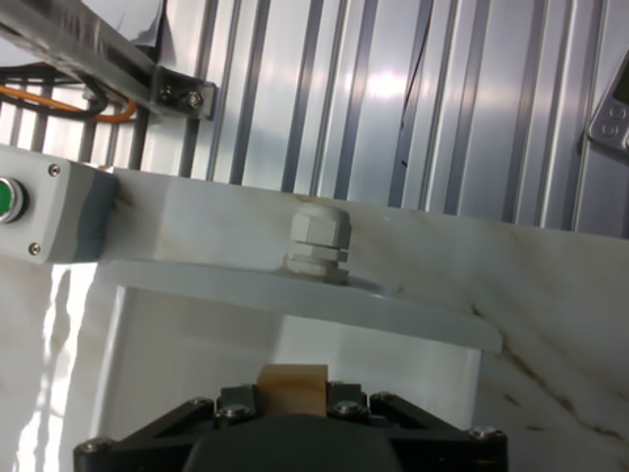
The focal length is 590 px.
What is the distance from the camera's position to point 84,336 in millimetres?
446

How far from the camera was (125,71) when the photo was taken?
372 mm

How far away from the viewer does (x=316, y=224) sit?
0.869ft

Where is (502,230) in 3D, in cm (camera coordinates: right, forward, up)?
(13.3, 42.2, 0.4)

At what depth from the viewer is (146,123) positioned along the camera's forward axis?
45.0 centimetres

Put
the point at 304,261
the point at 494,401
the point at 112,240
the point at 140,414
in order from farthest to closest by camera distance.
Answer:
the point at 112,240, the point at 494,401, the point at 140,414, the point at 304,261

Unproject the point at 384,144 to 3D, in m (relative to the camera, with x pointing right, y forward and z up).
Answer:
(0.051, 0.434, 0.067)

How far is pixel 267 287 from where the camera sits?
0.24 m

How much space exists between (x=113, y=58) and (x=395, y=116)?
198 millimetres

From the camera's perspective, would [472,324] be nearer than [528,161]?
Yes

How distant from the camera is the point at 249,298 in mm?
243

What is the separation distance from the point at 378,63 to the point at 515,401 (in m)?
0.26

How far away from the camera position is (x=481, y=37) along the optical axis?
432mm

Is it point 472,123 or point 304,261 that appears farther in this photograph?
point 472,123

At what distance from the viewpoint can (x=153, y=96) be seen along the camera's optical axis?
41.5cm

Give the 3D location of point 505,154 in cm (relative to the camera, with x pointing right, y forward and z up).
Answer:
(13.6, 42.6, 5.8)

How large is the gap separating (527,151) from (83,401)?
37.4 cm

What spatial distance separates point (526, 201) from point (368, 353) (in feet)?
0.59

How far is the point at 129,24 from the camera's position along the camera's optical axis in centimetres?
44.5

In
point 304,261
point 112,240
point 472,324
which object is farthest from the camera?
point 112,240

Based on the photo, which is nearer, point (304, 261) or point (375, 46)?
point (304, 261)

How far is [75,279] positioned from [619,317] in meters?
0.39

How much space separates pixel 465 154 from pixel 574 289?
12.0 centimetres
